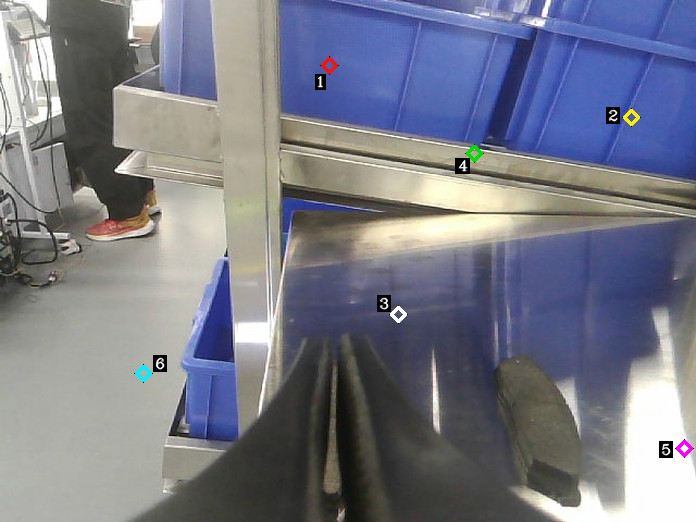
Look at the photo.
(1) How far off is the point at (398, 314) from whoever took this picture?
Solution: The depth is 17.1 in.
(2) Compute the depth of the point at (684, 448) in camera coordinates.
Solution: It's 12.3 in away.
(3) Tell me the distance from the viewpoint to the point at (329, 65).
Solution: 27.6 in or so.
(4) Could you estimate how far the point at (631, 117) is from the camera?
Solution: About 27.7 in.
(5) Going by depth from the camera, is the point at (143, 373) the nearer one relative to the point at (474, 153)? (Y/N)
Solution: N.
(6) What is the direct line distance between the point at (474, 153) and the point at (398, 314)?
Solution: My estimate is 12.2 in.
